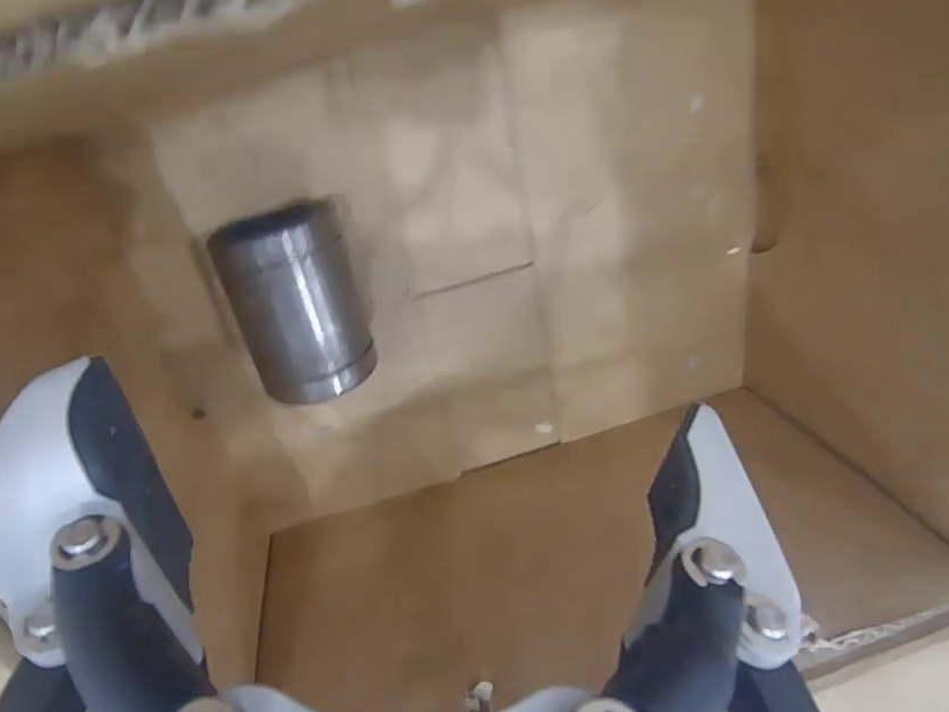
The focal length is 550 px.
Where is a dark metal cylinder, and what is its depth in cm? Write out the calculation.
Pixel: (290, 302)
Edges: (238, 325), (357, 286)
Span in the image = sqrt((357 - 238)^2 + (325 - 286)^2) = 125 px
Actual span: about 4.8 cm
Distance = focal length * actual span / span in the image = 550 * 4.8 / 125 = 21.1 cm
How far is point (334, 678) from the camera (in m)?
0.233
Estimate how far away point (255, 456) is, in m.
0.291
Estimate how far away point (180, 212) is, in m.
0.229
